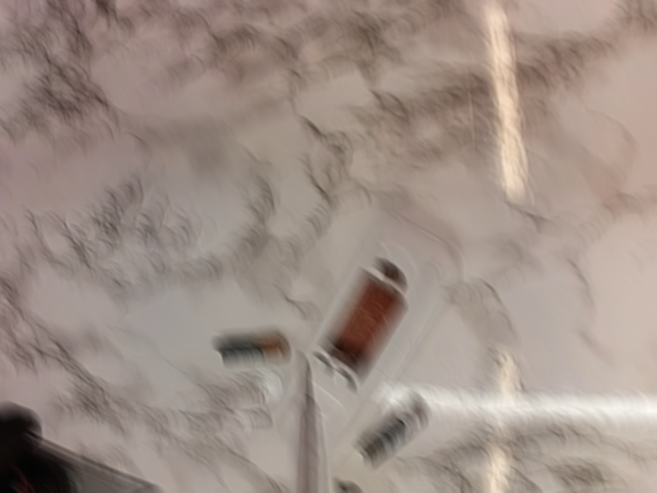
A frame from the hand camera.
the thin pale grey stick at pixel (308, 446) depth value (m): 0.11
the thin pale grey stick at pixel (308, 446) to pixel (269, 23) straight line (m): 0.23
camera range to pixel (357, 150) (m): 0.23
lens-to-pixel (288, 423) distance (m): 0.26
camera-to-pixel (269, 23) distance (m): 0.25
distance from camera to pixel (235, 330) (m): 0.27
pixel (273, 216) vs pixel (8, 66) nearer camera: pixel (273, 216)
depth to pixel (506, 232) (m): 0.21
